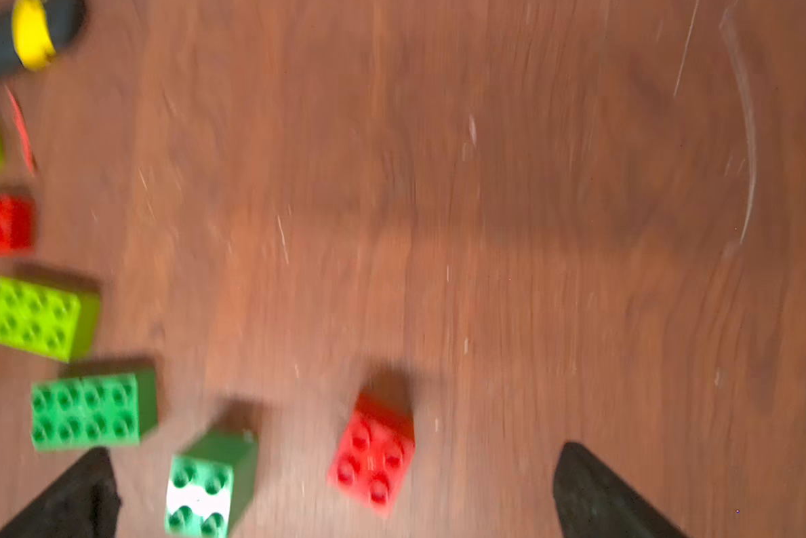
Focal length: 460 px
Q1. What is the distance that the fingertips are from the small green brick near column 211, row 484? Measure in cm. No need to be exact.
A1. 15 cm.

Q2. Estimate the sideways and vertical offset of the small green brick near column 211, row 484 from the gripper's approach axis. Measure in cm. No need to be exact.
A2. 6 cm to the left, 12 cm down.

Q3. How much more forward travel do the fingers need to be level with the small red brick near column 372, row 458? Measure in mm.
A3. 80 mm.

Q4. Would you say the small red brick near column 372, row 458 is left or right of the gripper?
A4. Right.

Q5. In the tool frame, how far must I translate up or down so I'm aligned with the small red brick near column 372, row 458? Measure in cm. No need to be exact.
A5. 10 cm down.

